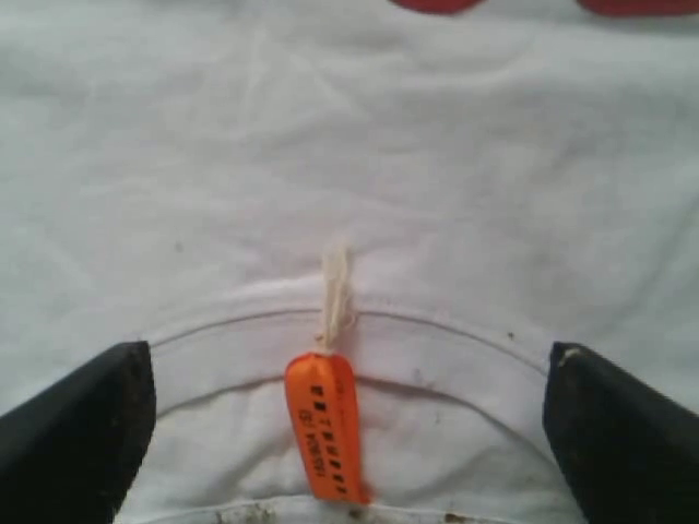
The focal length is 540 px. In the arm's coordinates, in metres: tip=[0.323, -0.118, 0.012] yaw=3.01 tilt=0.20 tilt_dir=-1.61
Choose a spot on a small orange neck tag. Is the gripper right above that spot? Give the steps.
Small orange neck tag: pixel (324, 427)
Where the gripper would land: (355, 340)
Error right in the picture ≈ -0.007 m
Error up in the picture ≈ -0.016 m
Picture right, in the arm's axes = (cos(yaw), sin(yaw)) = (cos(3.01), sin(3.01)) = (-0.991, 0.131)
Picture up, in the arm's axes = (-sin(yaw), cos(yaw)) = (-0.131, -0.991)
Move = error right × picture right + error up × picture up = -0.007 × (-0.991, 0.131) + (-0.016) × (-0.131, -0.991) = (0.009, 0.015) m
New position = tip + move = (0.323, -0.118) + (0.009, 0.015) = (0.332, -0.103) m
Distance to move = √(0.009² + 0.015²) = 0.017 m
Lined up (within 0.02 m)? 0.017 < 0.02, so yes
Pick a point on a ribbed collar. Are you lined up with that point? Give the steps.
Ribbed collar: pixel (437, 366)
Where the gripper would land: (355, 340)
Error right in the picture ≈ 0.022 m
Error up in the picture ≈ -0.007 m
Picture right, in the arm's axes = (cos(yaw), sin(yaw)) = (cos(3.01), sin(3.01)) = (-0.991, 0.131)
Picture up, in the arm's axes = (-sin(yaw), cos(yaw)) = (-0.131, -0.991)
Move = error right × picture right + error up × picture up = 0.022 × (-0.991, 0.131) + (-0.007) × (-0.131, -0.991) = (-0.021, 0.010) m
New position = tip + move = (0.323, -0.118) + (-0.021, 0.010) = (0.302, -0.108) m
Distance to move = √((-0.021)² + 0.010²) = 0.023 m
Lined up (within 0.02 m)? 0.023 ≥ 0.02, so no
